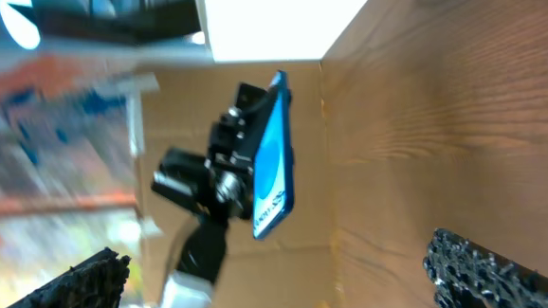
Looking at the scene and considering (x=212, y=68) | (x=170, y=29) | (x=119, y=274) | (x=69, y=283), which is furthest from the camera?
(x=212, y=68)

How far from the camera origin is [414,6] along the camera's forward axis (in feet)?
1.68

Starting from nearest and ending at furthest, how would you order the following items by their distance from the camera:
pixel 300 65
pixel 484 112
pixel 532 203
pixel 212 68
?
pixel 532 203
pixel 484 112
pixel 212 68
pixel 300 65

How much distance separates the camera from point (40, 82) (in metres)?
0.81

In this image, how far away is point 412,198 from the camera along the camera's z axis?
1.821 feet

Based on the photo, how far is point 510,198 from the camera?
36.3 cm

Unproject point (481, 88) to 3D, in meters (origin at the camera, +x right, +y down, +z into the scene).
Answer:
(0.260, -0.082, 0.393)

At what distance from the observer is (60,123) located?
32.81 inches

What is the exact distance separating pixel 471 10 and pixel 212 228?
0.43 m

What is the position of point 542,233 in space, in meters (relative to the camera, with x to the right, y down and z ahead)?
(0.279, 0.083, 0.330)

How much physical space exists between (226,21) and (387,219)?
574mm

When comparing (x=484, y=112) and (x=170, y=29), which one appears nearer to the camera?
(x=484, y=112)

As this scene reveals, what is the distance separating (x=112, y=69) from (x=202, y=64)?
0.26 m

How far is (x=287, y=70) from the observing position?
1.00m

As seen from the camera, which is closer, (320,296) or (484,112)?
(484,112)

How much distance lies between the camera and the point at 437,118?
478 mm

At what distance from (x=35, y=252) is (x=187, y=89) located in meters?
0.65

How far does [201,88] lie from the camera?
3.029 feet

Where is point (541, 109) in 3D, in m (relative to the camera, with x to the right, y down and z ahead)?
(0.272, -0.045, 0.322)

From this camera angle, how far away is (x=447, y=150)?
45.9cm

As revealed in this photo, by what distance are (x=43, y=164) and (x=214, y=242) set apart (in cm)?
75.6

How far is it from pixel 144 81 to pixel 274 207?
0.79m

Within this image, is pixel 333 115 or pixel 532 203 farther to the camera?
pixel 333 115
